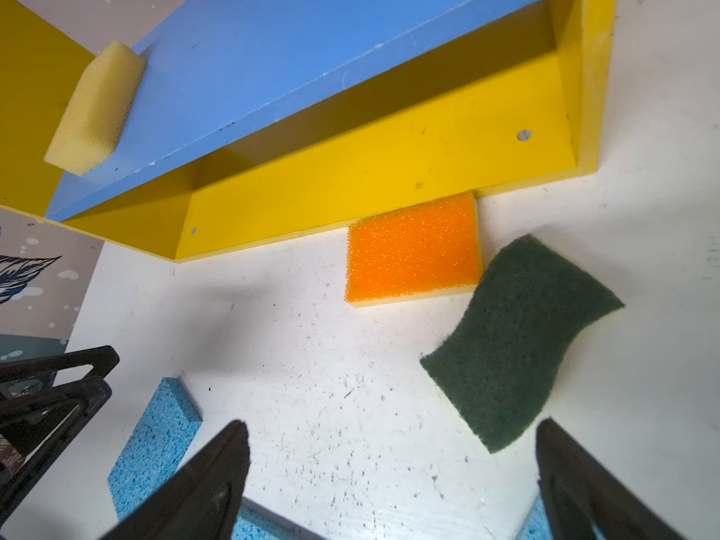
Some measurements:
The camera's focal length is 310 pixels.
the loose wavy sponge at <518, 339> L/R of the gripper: right
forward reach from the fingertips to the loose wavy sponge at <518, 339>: 8.8 cm
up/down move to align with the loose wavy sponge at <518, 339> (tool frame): down 3.9 cm
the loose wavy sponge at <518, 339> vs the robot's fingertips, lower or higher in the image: higher
